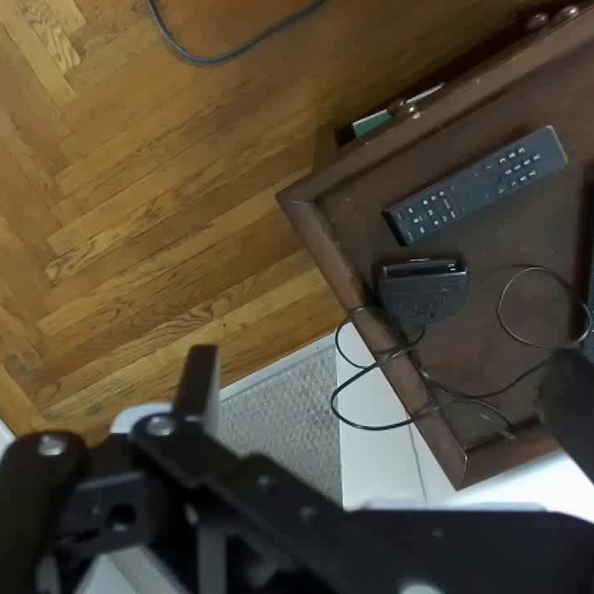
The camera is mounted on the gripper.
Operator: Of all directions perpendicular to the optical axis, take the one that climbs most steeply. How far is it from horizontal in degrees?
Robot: 23
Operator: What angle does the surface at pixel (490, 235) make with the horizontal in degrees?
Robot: 0
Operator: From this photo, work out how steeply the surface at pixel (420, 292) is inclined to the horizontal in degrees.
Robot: 1
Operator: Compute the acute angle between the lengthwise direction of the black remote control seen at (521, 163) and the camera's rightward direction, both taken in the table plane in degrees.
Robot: 31
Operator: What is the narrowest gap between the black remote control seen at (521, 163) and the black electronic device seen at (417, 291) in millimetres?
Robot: 18
